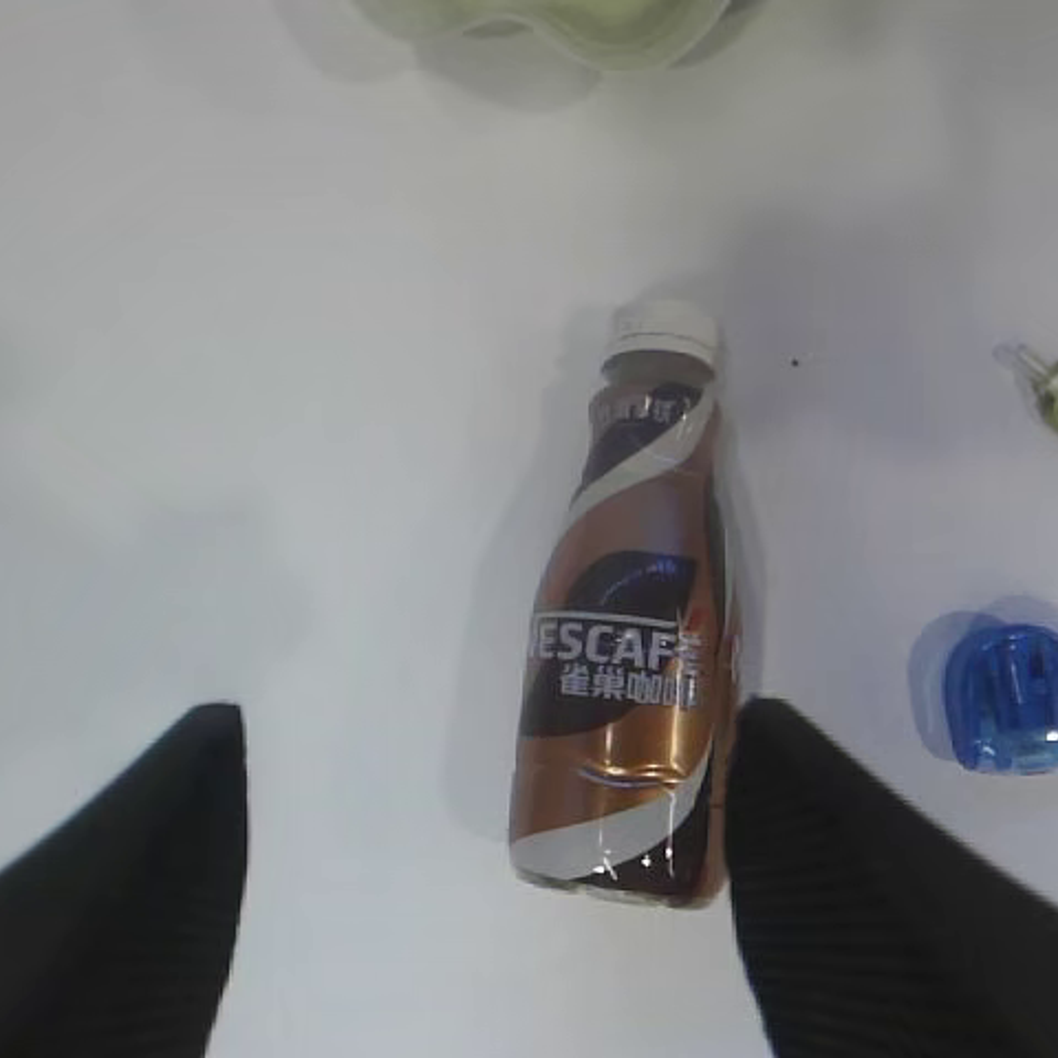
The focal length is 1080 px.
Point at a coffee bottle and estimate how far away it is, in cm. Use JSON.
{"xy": [633, 640], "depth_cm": 27.3}
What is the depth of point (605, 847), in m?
0.262
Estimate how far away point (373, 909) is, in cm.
32.6
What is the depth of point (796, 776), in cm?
9.8
